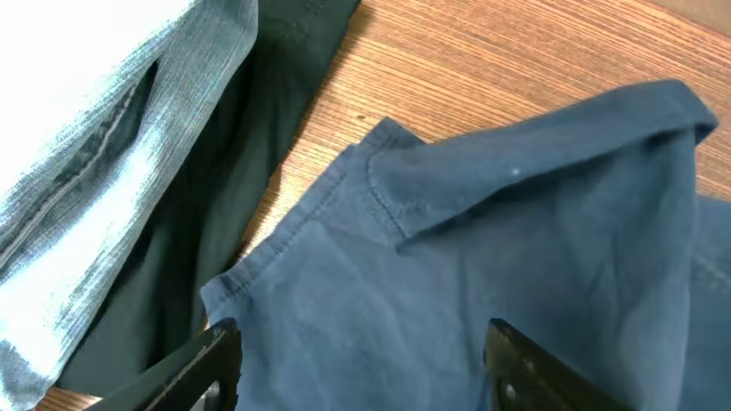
> In this picture, how far from the camera is the black garment at 149,320? A rough figure will do.
That's 165mm.
> How far should the hand move laterally to line up with the black garment at 149,320? A rough figure will do.
Roughly 97mm to the left for the black garment at 149,320.
